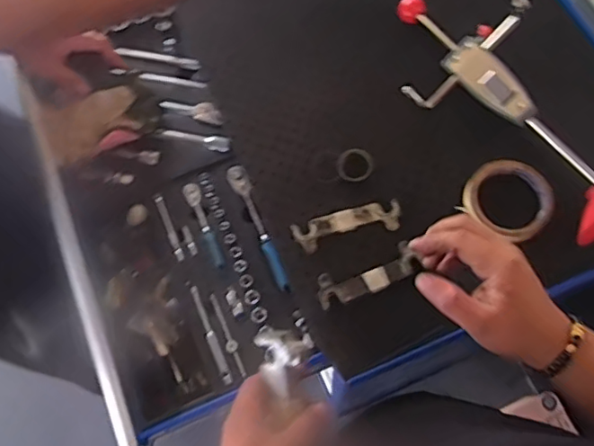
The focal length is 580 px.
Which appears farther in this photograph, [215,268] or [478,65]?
[215,268]

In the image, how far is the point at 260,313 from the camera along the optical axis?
0.688 m

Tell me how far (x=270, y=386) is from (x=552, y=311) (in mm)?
235

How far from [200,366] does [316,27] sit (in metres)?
0.446

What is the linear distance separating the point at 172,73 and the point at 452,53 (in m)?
0.392

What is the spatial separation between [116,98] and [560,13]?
0.589 m

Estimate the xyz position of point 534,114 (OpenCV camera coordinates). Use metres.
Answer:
(0.259, -0.118, 0.625)

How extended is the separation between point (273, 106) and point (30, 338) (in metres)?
0.505

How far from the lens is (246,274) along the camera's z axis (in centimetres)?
70.5

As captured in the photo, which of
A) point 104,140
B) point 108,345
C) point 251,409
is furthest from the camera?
point 104,140

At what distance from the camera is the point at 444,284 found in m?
0.458

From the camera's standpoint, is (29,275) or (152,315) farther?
(29,275)

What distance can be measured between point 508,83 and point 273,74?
10.73 inches

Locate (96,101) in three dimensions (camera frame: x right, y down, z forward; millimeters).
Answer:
(-272, -166, 792)

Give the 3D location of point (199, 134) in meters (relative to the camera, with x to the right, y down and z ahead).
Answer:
(-0.133, -0.121, 0.791)

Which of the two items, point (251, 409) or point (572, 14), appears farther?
point (572, 14)

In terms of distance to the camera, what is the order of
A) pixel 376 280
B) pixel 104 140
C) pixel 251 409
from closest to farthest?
1. pixel 251 409
2. pixel 376 280
3. pixel 104 140

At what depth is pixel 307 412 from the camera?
0.440 m

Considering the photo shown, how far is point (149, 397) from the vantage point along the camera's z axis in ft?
2.173

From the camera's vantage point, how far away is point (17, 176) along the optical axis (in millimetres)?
811

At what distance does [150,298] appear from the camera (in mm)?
716

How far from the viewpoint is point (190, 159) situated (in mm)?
783

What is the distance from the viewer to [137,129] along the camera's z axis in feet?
2.525
